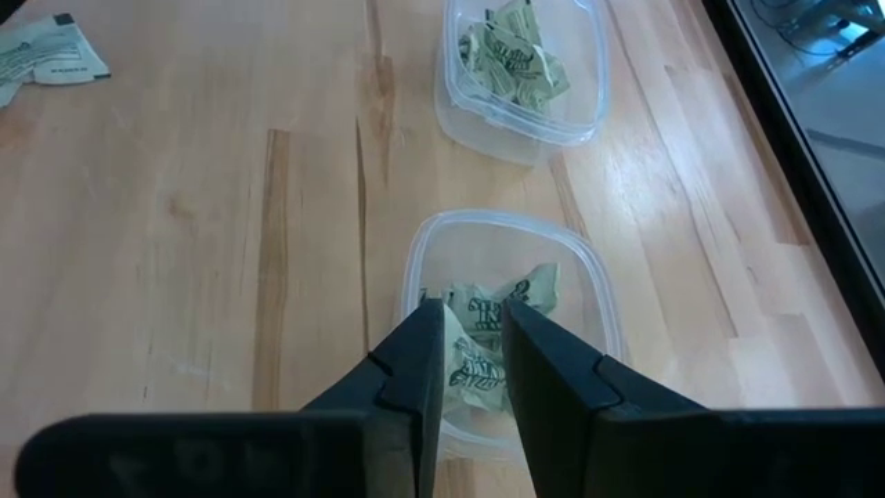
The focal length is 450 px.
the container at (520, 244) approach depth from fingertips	7.2 cm
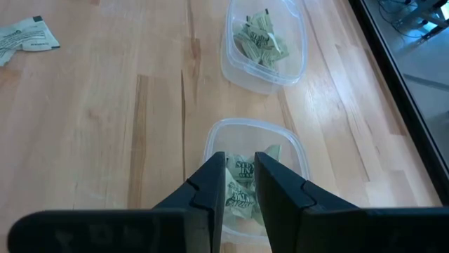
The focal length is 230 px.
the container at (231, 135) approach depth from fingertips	7.1 cm
